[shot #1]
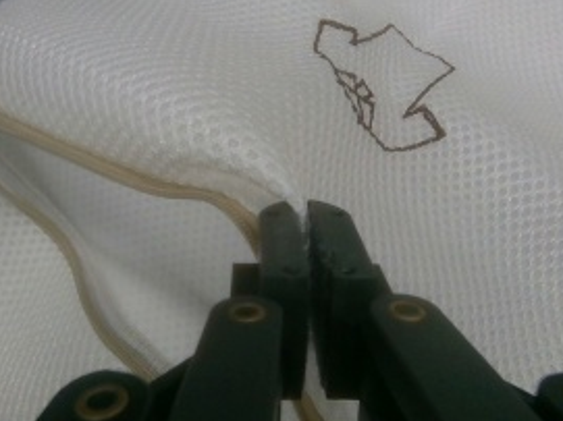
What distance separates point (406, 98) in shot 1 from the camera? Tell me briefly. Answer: Around 19.5 cm.
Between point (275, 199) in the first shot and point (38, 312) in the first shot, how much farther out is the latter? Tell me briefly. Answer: About 5.8 cm.
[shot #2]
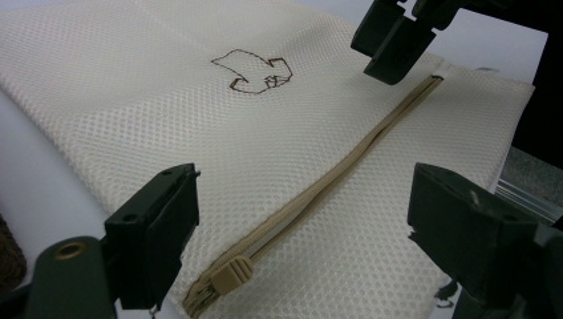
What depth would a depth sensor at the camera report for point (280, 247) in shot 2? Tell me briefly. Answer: Approximately 15.0 cm.
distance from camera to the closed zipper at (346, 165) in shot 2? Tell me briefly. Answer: Roughly 19.0 cm.
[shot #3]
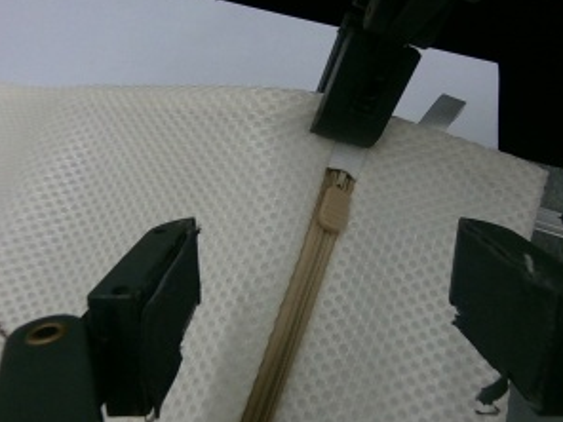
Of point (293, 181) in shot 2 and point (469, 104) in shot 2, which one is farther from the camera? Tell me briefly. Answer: Point (469, 104) in shot 2.
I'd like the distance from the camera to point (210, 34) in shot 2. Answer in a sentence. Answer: I'd estimate 29.4 cm.
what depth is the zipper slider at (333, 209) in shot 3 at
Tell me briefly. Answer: Estimated at 14.4 cm.
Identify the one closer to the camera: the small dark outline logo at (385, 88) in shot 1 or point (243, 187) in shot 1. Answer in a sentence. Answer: It's point (243, 187) in shot 1.
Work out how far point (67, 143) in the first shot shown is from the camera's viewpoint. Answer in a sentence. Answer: It's 13.1 cm away.
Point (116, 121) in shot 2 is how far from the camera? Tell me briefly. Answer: Approximately 19.7 cm.
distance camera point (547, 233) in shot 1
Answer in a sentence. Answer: It's 17.6 cm away.
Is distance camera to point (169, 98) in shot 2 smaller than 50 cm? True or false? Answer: True.
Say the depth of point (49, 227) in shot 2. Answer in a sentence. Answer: Point (49, 227) in shot 2 sits about 14.2 cm away.
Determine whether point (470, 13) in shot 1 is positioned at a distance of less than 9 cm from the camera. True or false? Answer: False.
